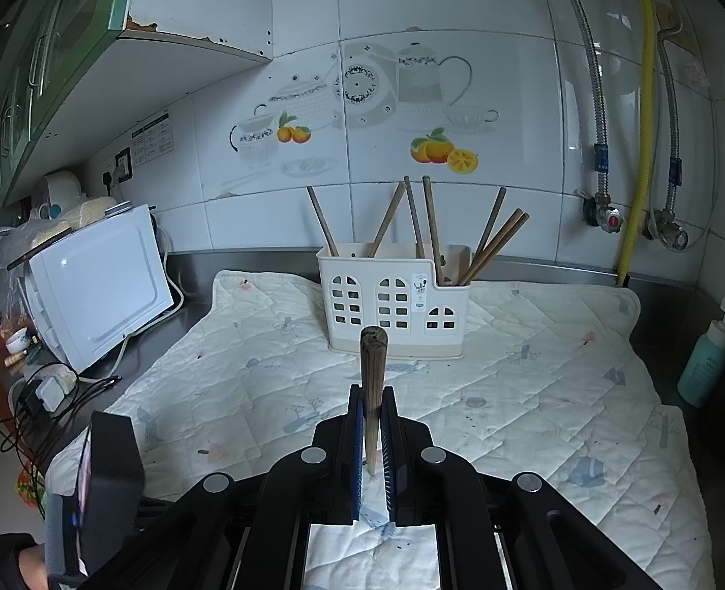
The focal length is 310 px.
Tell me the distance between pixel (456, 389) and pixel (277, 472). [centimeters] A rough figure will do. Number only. 32
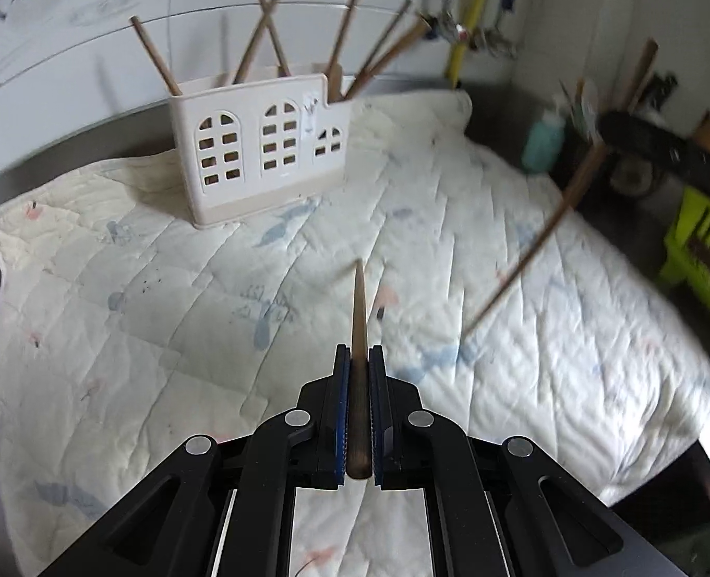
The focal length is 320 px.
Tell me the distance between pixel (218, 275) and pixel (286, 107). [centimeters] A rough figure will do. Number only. 17
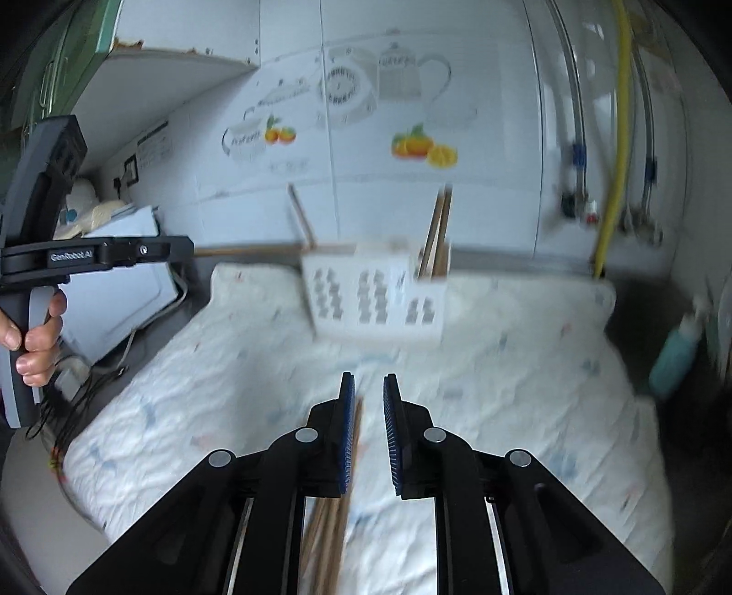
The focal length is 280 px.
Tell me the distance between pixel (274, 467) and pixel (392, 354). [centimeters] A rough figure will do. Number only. 33
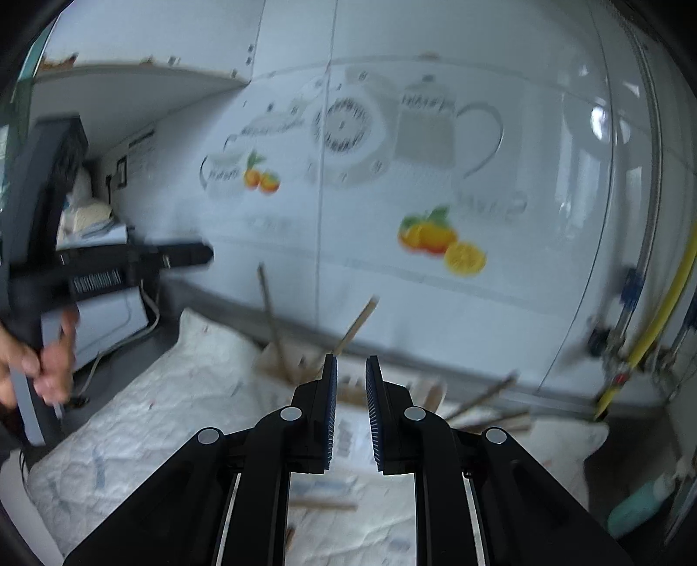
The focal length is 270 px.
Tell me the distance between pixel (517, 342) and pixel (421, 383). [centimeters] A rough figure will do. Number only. 13
